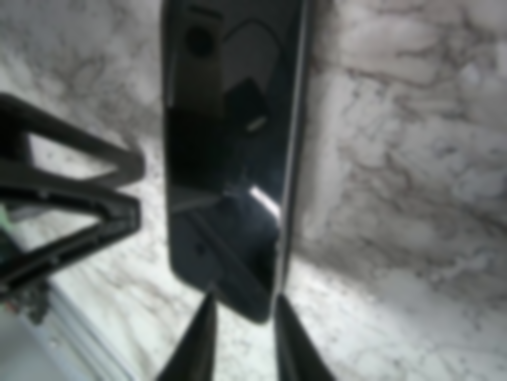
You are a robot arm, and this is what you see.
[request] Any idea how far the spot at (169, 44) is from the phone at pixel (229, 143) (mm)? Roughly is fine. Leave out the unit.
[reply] 53
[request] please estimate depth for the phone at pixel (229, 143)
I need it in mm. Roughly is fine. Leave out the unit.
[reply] 106
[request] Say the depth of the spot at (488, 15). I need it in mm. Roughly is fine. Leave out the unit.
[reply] 70
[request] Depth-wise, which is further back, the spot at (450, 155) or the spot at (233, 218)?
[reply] spot at (233, 218)
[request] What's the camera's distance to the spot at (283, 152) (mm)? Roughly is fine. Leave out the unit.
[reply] 98
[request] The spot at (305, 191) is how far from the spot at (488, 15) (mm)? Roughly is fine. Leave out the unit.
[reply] 80
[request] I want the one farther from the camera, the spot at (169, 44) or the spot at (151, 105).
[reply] spot at (151, 105)
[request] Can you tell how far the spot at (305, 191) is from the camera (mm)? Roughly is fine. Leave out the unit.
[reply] 106
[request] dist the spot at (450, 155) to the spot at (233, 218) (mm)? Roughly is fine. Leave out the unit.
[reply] 91
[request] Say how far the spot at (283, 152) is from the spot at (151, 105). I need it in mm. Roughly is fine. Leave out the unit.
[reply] 87
